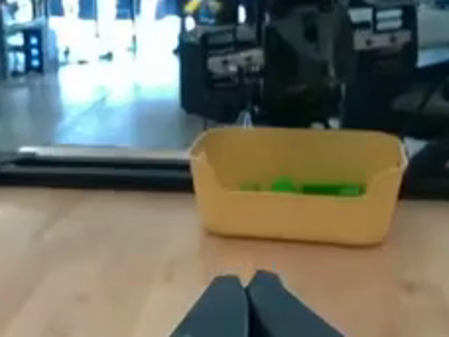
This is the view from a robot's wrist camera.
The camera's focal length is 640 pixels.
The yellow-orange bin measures 18.5 cm across.
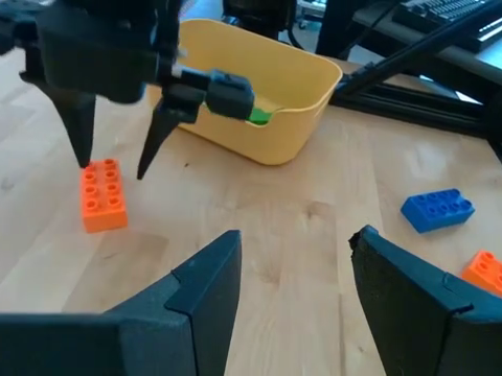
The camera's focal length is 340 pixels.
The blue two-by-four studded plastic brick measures 3.5 cm across.
